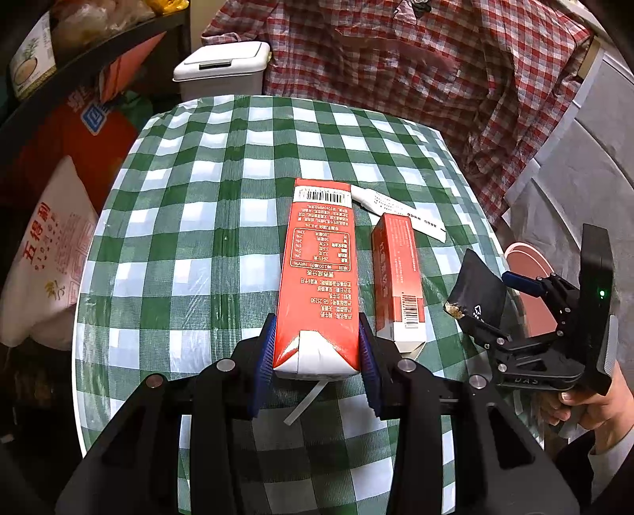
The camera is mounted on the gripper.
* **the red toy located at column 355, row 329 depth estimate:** Can't see any red toy.
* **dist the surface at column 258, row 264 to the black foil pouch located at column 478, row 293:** 21.1 cm.
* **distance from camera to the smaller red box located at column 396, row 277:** 16.3 cm.
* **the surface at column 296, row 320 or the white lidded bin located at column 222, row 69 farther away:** The white lidded bin located at column 222, row 69.
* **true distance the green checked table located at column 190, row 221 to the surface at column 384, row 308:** 17.4 cm.
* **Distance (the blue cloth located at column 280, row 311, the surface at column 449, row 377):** Not found.
